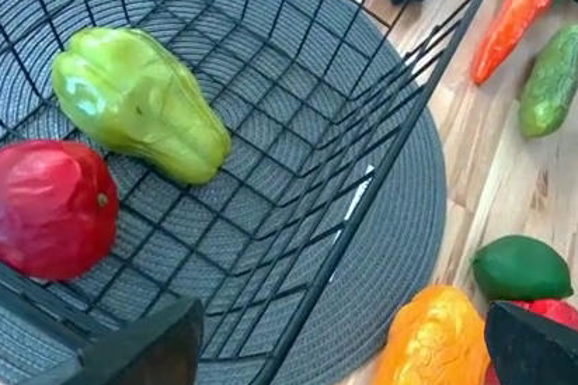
From the camera's view, which way should the green pepper near (x=136, y=101) be slid if it is meant to get closer to the red tomato near (x=45, y=208) sideways: left or right? left
Moving the center of a region of interest from the red tomato near (x=45, y=208) over to the green pepper near (x=136, y=101), is the horizontal move to the left or right? right
